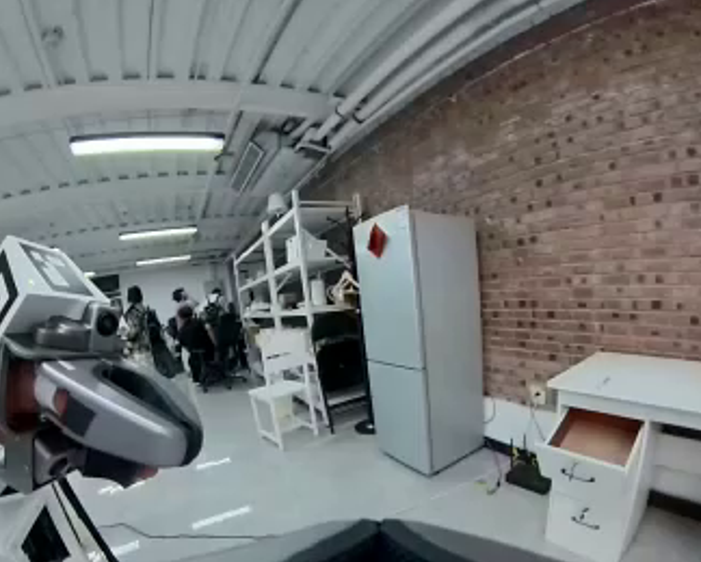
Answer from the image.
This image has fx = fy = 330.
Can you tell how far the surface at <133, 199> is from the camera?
4.42 m
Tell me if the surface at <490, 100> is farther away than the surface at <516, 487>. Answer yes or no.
Yes
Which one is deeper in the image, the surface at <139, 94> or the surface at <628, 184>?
The surface at <139, 94>
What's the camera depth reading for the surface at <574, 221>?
1.46 m
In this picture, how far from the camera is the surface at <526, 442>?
1.62 m
